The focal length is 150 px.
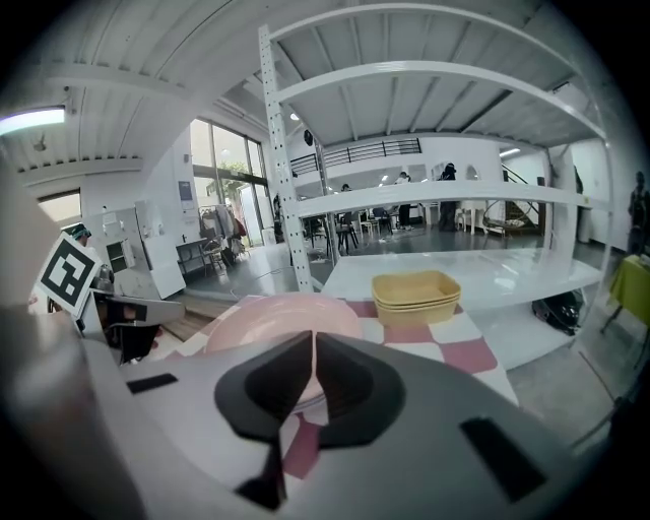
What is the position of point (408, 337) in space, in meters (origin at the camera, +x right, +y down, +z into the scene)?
(0.157, 0.132, 0.220)

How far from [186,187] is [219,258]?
182.3 centimetres

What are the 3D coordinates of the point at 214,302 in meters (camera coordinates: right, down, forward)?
(-1.310, 0.551, 1.748)

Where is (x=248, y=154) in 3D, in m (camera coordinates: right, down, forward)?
(-2.355, -3.661, 4.493)

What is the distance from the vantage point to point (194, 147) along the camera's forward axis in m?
2.723

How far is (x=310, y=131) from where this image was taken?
0.662 meters

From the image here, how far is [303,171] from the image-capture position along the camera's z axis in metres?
5.626

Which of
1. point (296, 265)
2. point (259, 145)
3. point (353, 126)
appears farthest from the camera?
point (259, 145)

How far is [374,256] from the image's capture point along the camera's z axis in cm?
99.7

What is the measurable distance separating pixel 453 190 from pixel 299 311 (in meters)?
0.514

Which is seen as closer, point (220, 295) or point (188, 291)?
point (220, 295)

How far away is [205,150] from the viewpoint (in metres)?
3.065

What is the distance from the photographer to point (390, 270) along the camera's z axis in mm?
732

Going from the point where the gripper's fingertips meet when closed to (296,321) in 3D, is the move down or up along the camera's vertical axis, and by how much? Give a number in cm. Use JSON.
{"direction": "down", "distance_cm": 6.7}

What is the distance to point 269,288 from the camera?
1.832 meters

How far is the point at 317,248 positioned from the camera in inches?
134.38

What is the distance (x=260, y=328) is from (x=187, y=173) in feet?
13.707

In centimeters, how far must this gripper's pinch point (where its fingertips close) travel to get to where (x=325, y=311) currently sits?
19.3

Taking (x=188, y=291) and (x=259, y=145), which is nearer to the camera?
(x=188, y=291)

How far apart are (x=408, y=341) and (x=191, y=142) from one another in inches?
199.41

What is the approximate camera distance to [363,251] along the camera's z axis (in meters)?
2.644

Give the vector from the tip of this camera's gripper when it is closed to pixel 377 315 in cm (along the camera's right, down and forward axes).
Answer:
(13.5, 6.3, 19.1)

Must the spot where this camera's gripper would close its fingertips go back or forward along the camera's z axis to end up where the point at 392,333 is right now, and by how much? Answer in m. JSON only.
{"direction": "forward", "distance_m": 0.132}

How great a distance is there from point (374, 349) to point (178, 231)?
3.781 metres

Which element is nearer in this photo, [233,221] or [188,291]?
[188,291]

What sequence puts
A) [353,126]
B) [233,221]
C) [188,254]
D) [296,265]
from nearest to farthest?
[296,265] < [353,126] < [188,254] < [233,221]

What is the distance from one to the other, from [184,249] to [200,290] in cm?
117.3
